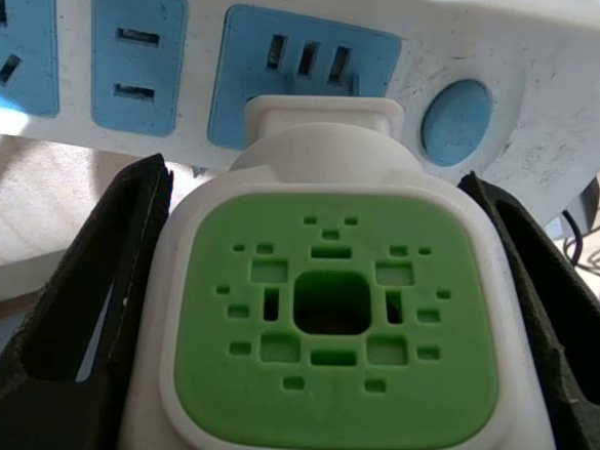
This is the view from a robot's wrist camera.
> At what distance from the camera does the round blue button at (457, 123) appear?
15.2 cm
> Less than 11 cm between the lens and the spot at pixel (166, 120)? Yes or no?
no
> The spot at pixel (478, 142) — depth?
15.6 cm
> camera to the spot at pixel (404, 236) distance pls
8.9 cm
